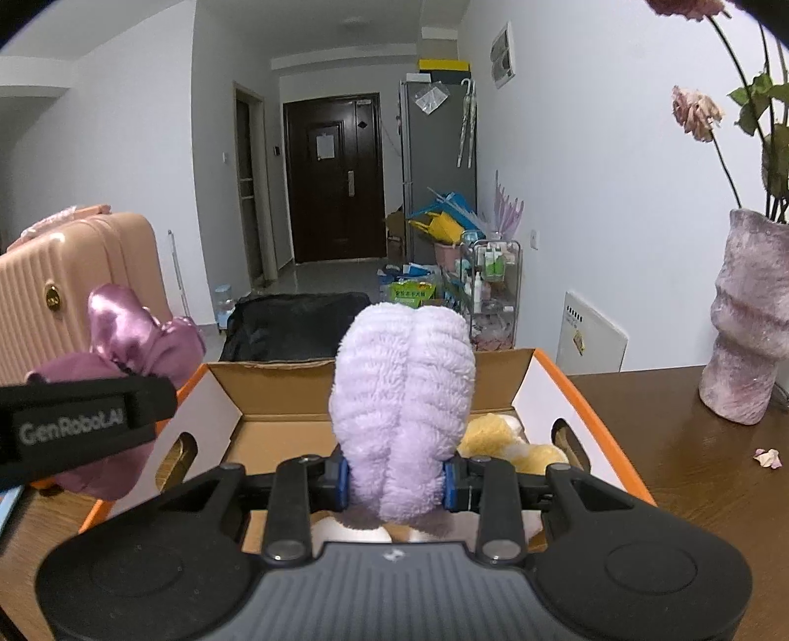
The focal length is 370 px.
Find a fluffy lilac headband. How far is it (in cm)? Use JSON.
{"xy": [404, 377], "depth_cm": 12.0}
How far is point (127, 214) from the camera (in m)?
0.300
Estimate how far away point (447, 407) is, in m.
0.116
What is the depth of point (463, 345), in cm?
12.9
